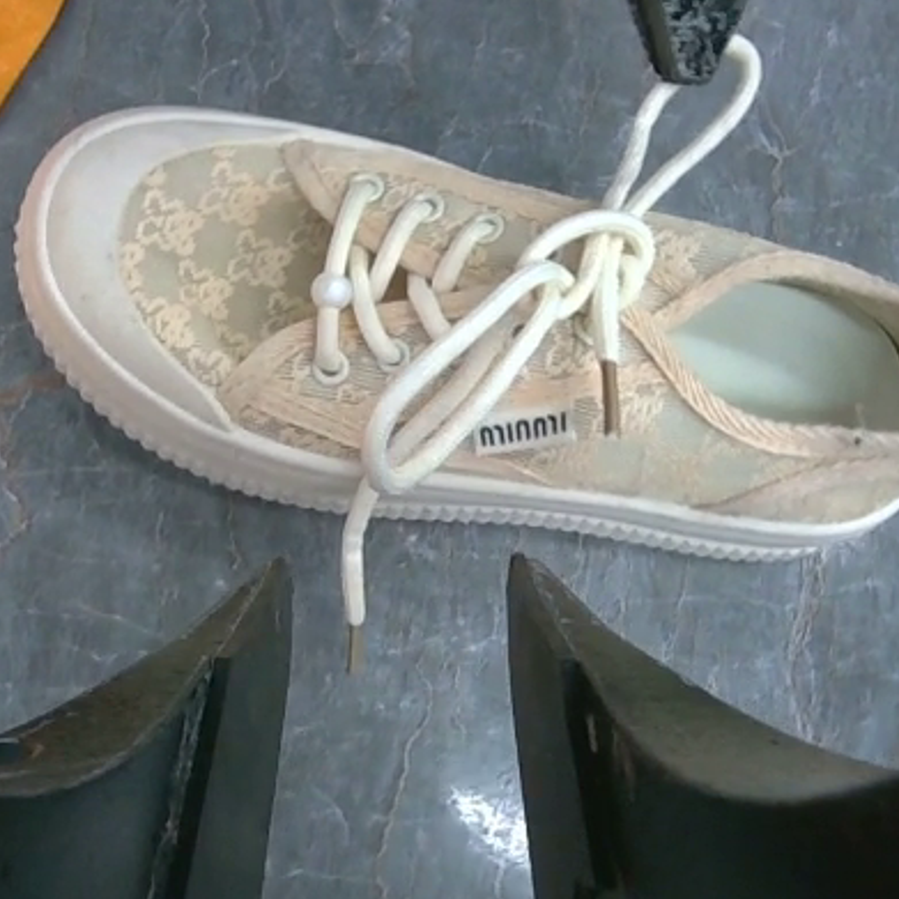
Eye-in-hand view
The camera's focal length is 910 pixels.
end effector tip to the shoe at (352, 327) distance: 3 inches
